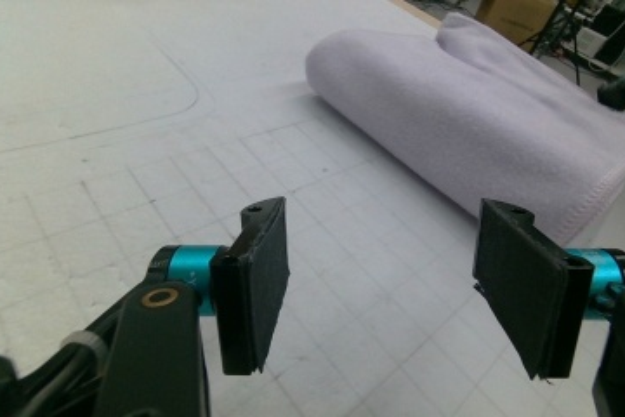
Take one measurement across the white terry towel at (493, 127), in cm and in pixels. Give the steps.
Actual size ≈ 18.8 cm
Edge pixels: (324, 40), (619, 192)
Size in the image = sqrt((619 - 324)^2 + (192 - 40)^2) = 332 px
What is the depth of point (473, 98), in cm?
20.5
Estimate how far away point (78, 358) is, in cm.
6.1
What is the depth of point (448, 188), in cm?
20.8
